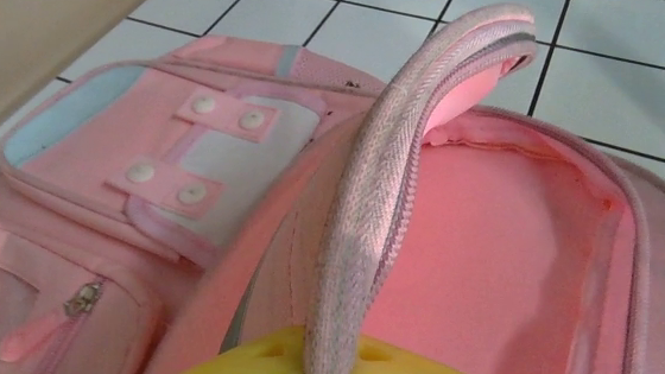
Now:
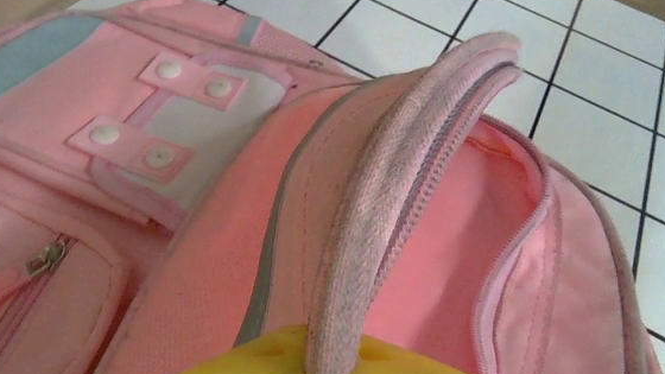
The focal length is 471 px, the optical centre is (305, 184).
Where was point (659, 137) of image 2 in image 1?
out of view
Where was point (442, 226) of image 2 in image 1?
hidden
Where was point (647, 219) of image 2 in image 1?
out of view
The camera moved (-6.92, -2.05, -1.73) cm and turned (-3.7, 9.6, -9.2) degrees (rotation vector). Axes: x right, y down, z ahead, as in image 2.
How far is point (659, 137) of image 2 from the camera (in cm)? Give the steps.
In image 1: out of view, so can't triangulate
Estimated depth ~ 42.0 cm
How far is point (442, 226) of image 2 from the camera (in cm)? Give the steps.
In image 1: hidden, so can't triangulate
Estimated depth ~ 22.0 cm
